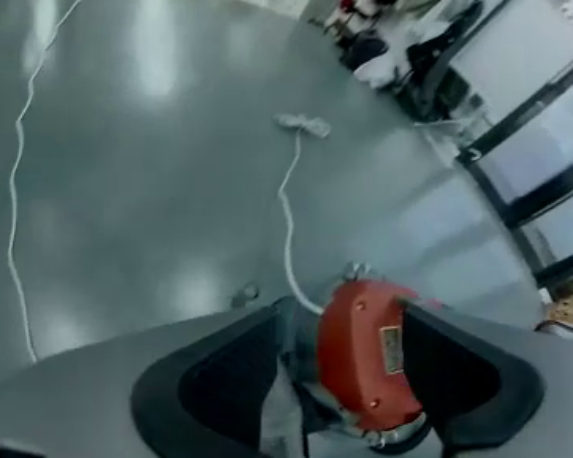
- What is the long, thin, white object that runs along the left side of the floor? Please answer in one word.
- Cable
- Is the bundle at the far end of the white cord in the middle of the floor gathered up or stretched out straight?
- The bundle at the end of the cord is gathered up.
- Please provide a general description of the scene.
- The photo looks down on a smooth, shiny grey-green floor, with the dark-tipped jaws of a gripper at the bottom around a red device with metal fittings. White cords lie on the floor, one along the left side and another leading away from near the red device. Assorted items are piled near the upper right, beside dark-framed glass panels.
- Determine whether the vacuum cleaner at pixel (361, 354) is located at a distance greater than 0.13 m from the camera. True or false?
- true
